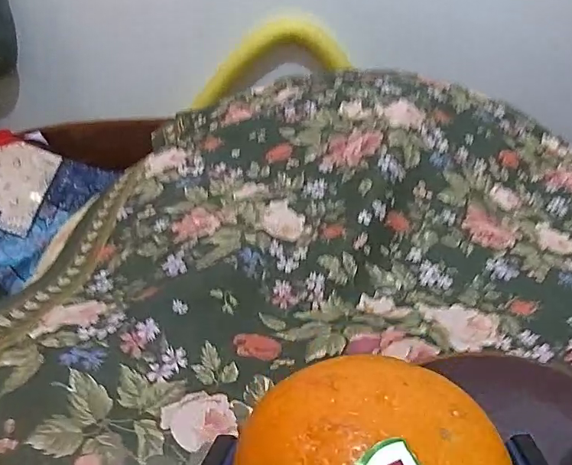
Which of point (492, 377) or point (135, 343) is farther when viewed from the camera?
point (135, 343)

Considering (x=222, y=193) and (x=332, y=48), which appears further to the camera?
(x=332, y=48)

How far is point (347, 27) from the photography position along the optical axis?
49.62 inches

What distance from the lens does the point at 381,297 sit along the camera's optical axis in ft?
1.047

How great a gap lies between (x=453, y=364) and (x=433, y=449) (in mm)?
148

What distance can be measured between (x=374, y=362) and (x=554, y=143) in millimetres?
557

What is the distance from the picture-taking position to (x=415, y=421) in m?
0.078

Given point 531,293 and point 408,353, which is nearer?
point 408,353

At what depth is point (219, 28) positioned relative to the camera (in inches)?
50.11

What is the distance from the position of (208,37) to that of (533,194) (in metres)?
1.106

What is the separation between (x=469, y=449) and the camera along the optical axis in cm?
7.6

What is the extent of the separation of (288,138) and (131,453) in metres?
0.385

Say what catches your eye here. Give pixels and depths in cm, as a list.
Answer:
- floral bedspread [376, 212]: 37.2 cm

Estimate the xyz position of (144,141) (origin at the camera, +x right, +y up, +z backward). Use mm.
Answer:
(-248, 163, -788)

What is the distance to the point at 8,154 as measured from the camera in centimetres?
74.6

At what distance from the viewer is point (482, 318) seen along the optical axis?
0.297m

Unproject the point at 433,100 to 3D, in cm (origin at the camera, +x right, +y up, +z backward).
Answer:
(16.6, 16.1, -52.4)

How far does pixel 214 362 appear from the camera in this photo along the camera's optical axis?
0.233 metres
